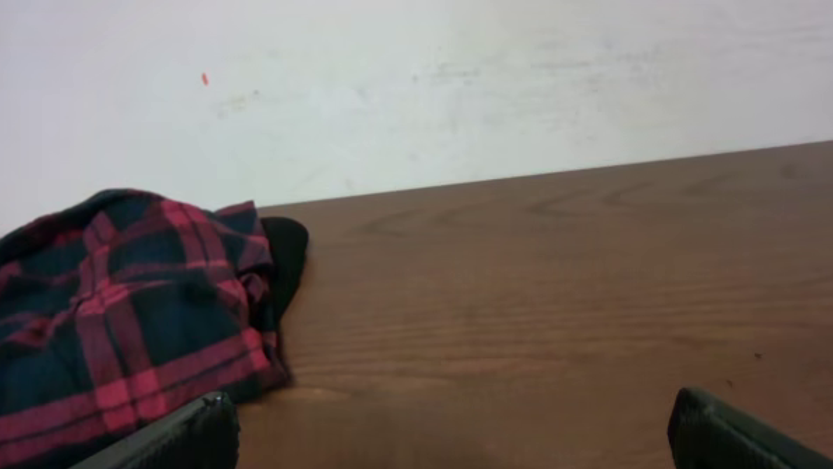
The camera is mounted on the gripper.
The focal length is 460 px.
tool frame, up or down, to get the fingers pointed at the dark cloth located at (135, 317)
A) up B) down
B) down
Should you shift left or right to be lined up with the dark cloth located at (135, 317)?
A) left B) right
A) left
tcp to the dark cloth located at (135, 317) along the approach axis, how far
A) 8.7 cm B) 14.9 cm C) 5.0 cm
B) 14.9 cm
